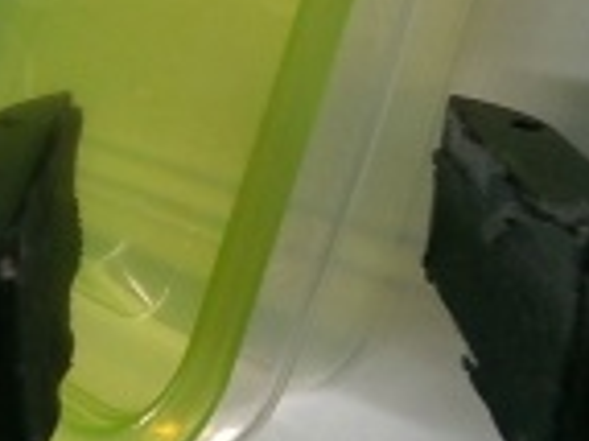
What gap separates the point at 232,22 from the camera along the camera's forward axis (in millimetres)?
145

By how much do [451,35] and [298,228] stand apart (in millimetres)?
61

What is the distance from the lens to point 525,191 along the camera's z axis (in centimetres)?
8.3

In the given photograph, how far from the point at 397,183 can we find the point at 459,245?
0.168ft

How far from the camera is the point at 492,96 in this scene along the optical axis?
0.468 ft

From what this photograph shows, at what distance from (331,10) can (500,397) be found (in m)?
0.043

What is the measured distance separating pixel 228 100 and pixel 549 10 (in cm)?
5.1

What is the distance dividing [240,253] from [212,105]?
53 mm

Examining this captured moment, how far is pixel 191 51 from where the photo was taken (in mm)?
149

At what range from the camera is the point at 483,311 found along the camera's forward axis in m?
0.094

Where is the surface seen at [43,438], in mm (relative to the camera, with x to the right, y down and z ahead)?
(-23, 20, 82)

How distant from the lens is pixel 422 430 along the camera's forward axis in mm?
140

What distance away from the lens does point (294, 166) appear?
0.098m

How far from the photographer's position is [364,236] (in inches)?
5.94

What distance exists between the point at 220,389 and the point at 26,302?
3.2cm

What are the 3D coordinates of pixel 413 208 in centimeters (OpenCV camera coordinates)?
(1.8, -0.2, 14.7)

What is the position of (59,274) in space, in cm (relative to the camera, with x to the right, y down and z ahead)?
(-2.3, 0.5, 8.8)

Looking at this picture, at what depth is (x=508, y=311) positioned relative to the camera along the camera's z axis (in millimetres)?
88
